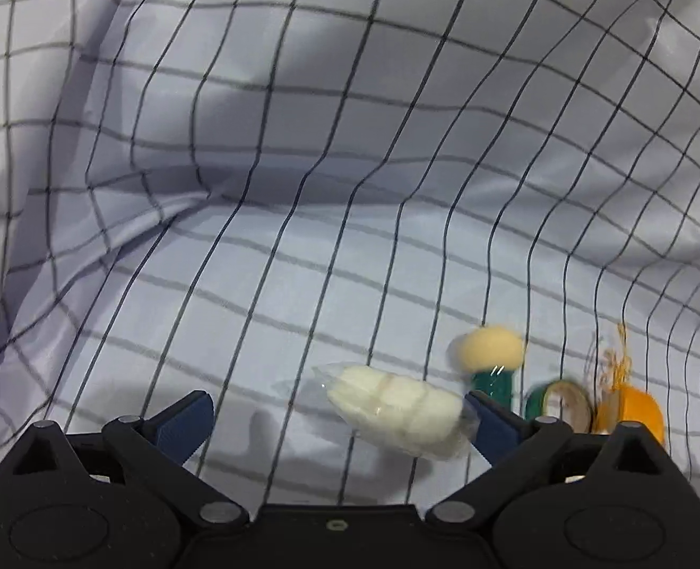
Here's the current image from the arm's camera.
Measured from the camera, the checked cloth at (282, 196) is 23.9 cm away.
Of the green tape roll at (561, 406) and the orange drawstring pouch at (632, 411), the one nearer the lens is the orange drawstring pouch.
In the real scene, the checked cloth at (282, 196) and the green tape roll at (561, 406) are separated by 22.4 cm, point to point.
From where the picture was taken, the green handle at (489, 353) is about 20.9 cm away.
The distance between the lens and the point at (444, 6) is 13.3 cm.
The distance from the camera to the point at (589, 214) comes out to 24.4 cm.
The point at (580, 222) has a depth from the camera of 25.0 cm.
